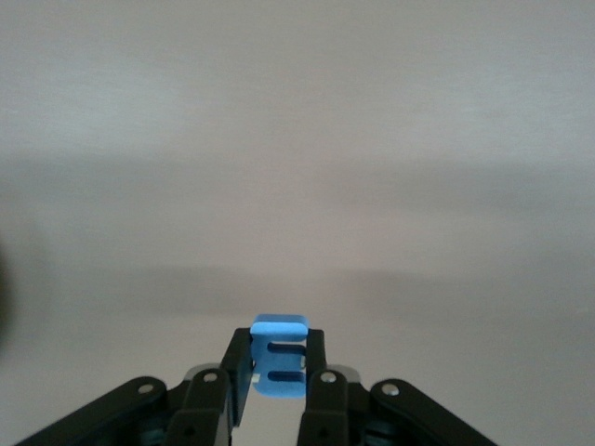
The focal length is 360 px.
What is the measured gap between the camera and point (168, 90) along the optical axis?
9.15 inches

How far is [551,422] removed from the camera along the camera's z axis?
0.281 meters

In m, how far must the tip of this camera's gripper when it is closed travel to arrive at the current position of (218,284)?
0.109

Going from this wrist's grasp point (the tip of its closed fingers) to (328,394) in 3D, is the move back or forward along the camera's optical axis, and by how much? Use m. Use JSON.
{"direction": "back", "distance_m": 0.056}

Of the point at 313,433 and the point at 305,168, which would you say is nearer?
the point at 313,433

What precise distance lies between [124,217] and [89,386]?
140 mm

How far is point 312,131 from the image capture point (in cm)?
23.6

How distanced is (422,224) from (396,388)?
6.23 inches

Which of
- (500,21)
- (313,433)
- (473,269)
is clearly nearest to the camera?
(313,433)

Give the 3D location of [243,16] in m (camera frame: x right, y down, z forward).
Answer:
(-0.036, -0.131, 0.223)

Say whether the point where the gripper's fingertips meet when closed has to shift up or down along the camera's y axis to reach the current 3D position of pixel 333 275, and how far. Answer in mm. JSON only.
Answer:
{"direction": "up", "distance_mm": 28}

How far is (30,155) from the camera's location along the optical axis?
0.795ft

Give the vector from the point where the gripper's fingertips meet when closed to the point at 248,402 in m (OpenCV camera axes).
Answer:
(-0.030, 0.076, 0.116)

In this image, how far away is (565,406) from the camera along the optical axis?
0.912 feet

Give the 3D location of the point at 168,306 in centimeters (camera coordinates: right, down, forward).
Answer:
(-9.7, 5.8, 26.4)

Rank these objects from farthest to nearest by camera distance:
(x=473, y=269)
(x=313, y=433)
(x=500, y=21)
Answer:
(x=473, y=269) → (x=500, y=21) → (x=313, y=433)

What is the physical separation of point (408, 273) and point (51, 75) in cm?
27.3

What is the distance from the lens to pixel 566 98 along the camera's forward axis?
9.04 inches

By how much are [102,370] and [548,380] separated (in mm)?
343

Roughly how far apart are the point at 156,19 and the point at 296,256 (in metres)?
0.177

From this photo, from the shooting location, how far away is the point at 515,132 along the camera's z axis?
23.4cm

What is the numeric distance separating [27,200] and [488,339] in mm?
346

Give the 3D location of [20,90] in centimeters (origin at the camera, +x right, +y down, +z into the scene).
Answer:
(-18.3, -8.9, 23.4)

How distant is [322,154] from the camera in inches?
9.43

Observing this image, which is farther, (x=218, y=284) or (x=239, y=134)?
(x=218, y=284)

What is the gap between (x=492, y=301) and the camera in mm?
260

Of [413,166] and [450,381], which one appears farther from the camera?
[450,381]
